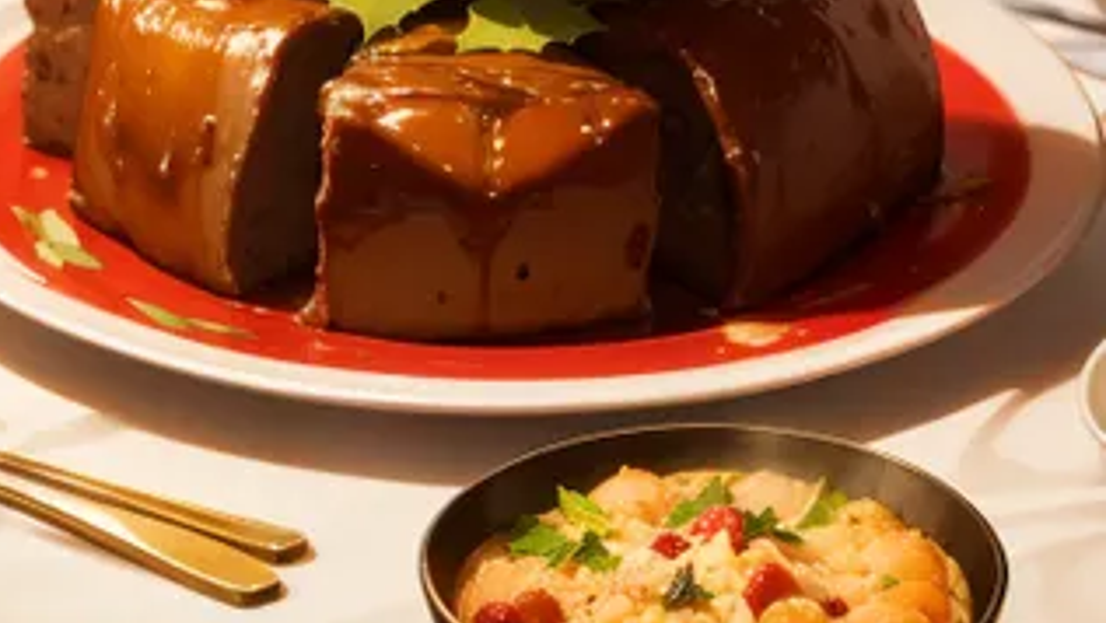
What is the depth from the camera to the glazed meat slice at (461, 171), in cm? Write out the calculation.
Opposite edges: (317, 191), (659, 191)
Physical size parallel to the image plane ≈ 9.8 cm
Size in the image = 659 - 317 = 342 px
Focal length ≈ 5240 px
Distance = focal length × physical size / size in the image = 5240 × 9.8 / 342 = 150.2 cm
